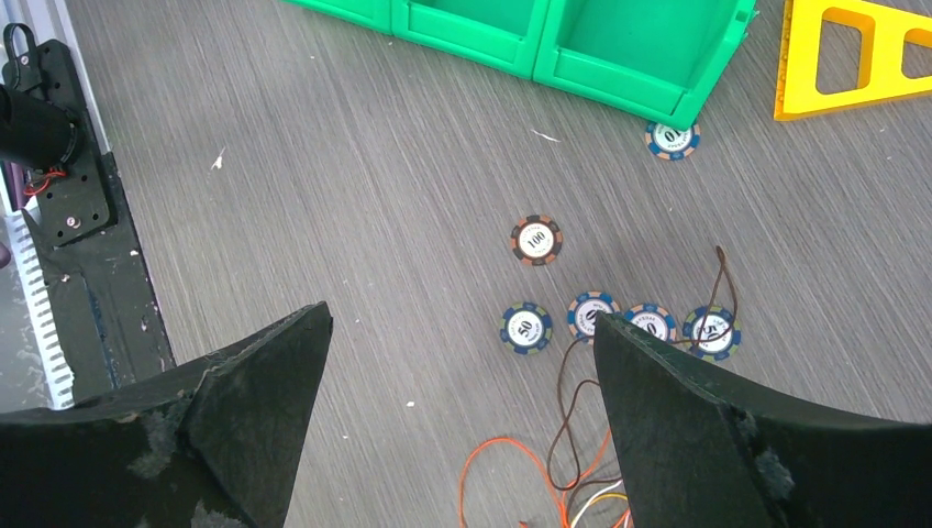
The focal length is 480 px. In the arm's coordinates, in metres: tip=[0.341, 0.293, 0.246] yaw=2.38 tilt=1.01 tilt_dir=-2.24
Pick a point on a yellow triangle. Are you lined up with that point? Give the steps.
Yellow triangle: at (891, 26)
Where the gripper would land, going straight down: (505, 323)
Error right in the picture ≈ 0.274 m
Error up in the picture ≈ 0.209 m
Picture right, in the arm's axes = (cos(yaw), sin(yaw)) = (cos(2.38), sin(2.38)) = (-0.724, 0.690)
Picture up, in the arm's axes = (-sin(yaw), cos(yaw)) = (-0.690, -0.724)
Move = error right · picture right + error up · picture up = 0.274 · (-0.724, 0.690) + 0.209 · (-0.690, -0.724) = (-0.343, 0.038) m
Target = tip + move = (0.341, 0.293) + (-0.343, 0.038) = (-0.002, 0.331) m
Distance to move = √((-0.343)² + 0.038²) = 0.345 m
Lined up (within 0.02 m)? 0.345 ≥ 0.02, so no
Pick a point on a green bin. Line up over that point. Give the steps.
Green bin: at (635, 54)
Where the gripper would land, going straight down: (505, 323)
Error right in the picture ≈ 0.104 m
Error up in the picture ≈ 0.211 m
Picture right, in the arm's axes = (cos(yaw), sin(yaw)) = (cos(2.38), sin(2.38)) = (-0.724, 0.690)
Picture up, in the arm's axes = (-sin(yaw), cos(yaw)) = (-0.690, -0.724)
Move = error right · picture right + error up · picture up = 0.104 · (-0.724, 0.690) + 0.211 · (-0.690, -0.724) = (-0.221, -0.081) m
Target = tip + move = (0.341, 0.293) + (-0.221, -0.081) = (0.120, 0.212) m
Distance to move = √((-0.221)² + (-0.081)²) = 0.235 m
Already lined up (within 0.02 m)? 0.235 ≥ 0.02, so no
